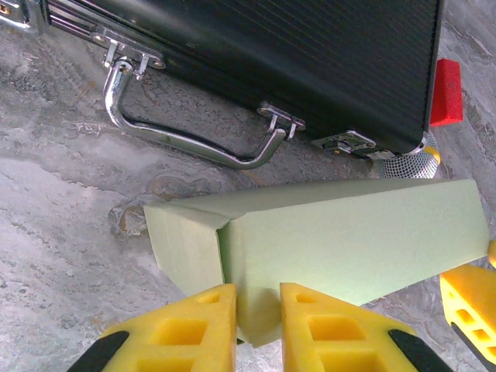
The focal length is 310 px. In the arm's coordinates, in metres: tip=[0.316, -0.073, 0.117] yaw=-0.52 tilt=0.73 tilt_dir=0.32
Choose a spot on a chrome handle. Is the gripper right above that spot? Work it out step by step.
Chrome handle: at (183, 136)
Where the gripper would land: (256, 300)
Gap right in the picture ≈ 0.005 m (as if seen from straight overhead; perspective puts the point's pixel left of the landing spot)
Gap up in the picture ≈ 0.071 m
Picture right, in the arm's axes = (cos(yaw), sin(yaw)) = (cos(-0.52), sin(-0.52)) = (0.868, -0.497)
Picture up, in the arm's axes = (-sin(yaw), cos(yaw)) = (0.497, 0.868)
Move = gap right · picture right + gap up · picture up = 0.005 · (0.868, -0.497) + 0.071 · (0.497, 0.868) = (0.040, 0.059) m
Goal = tip + move = (0.316, -0.073) + (0.040, 0.059) = (0.356, -0.014) m
Length of the move = √(0.040² + 0.059²) = 0.071 m
Lined up (within 0.02 m)? 0.071 ≥ 0.02, so no
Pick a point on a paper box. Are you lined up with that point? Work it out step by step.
Paper box: at (349, 236)
Where the gripper would land: (256, 300)
Gap right in the picture ≈ 0.042 m
Gap up in the picture ≈ 0.017 m
Picture right, in the arm's axes = (cos(yaw), sin(yaw)) = (cos(-0.52), sin(-0.52)) = (0.868, -0.497)
Picture up, in the arm's axes = (-sin(yaw), cos(yaw)) = (0.497, 0.868)
Move = gap right · picture right + gap up · picture up = 0.042 · (0.868, -0.497) + 0.017 · (0.497, 0.868) = (0.045, -0.006) m
Goal = tip + move = (0.316, -0.073) + (0.045, -0.006) = (0.361, -0.079) m
Length of the move = √(0.045² + (-0.006)²) = 0.045 m
Lined up (within 0.02 m)? 0.045 ≥ 0.02, so no
